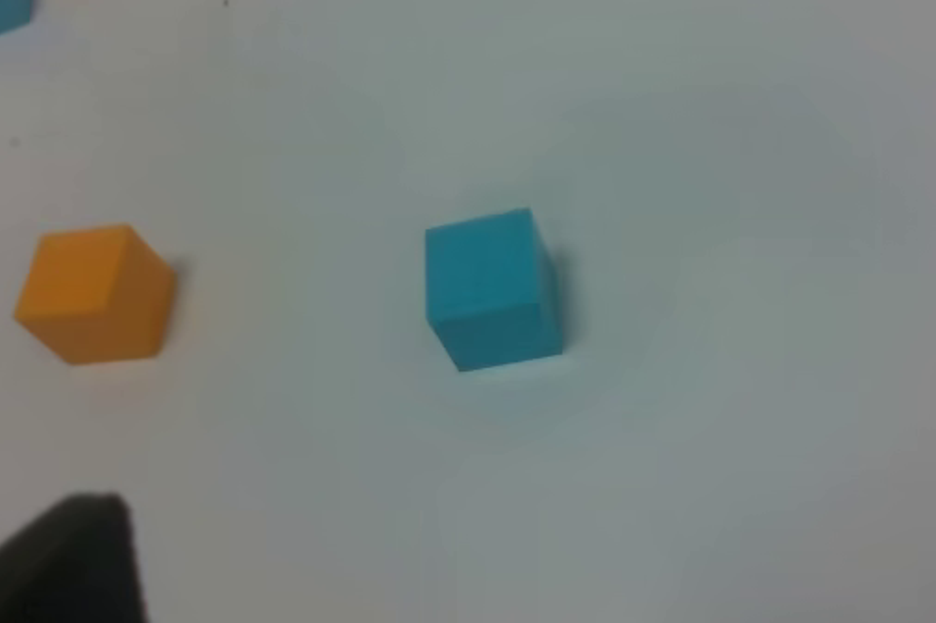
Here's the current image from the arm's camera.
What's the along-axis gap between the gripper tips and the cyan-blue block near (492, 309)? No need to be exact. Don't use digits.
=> Twenty-three centimetres
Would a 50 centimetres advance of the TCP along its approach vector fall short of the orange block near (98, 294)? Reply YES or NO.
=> NO
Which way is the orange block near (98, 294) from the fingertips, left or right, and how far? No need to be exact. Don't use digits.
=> Left by fourteen centimetres
